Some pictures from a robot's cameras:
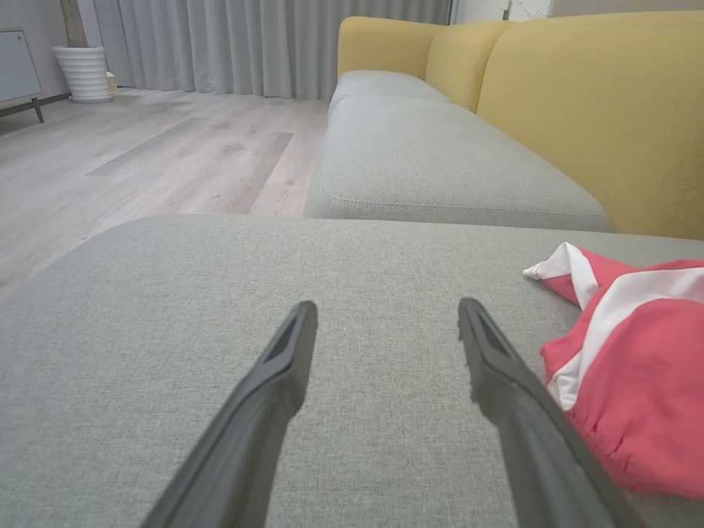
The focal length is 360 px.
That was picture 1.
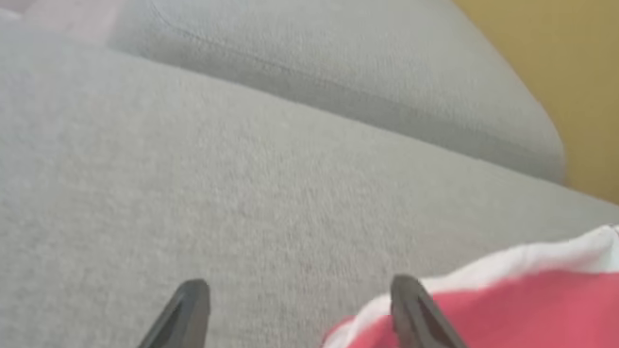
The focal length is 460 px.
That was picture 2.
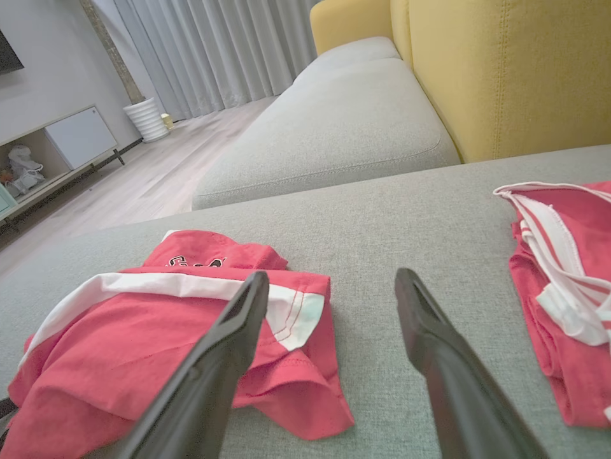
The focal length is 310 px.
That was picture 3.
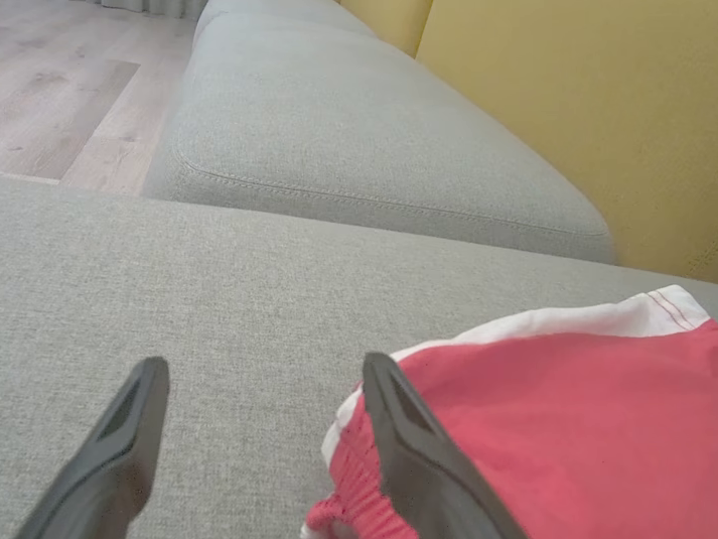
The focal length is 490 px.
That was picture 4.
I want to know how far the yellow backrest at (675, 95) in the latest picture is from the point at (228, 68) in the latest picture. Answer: 0.61 m
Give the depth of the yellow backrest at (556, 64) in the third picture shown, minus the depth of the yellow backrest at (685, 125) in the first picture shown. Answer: -0.14 m
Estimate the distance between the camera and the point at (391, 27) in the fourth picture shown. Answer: 1.71 m
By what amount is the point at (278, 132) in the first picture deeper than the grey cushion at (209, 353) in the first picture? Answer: 2.13 m
